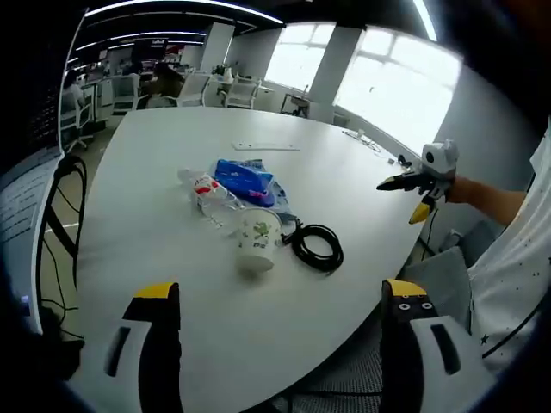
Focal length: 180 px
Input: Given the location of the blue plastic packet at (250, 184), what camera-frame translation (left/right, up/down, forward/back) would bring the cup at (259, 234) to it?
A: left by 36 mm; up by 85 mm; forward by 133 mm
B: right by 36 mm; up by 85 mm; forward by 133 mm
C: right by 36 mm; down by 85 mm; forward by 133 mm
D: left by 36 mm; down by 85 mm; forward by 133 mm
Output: A
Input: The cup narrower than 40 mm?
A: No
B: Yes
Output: A
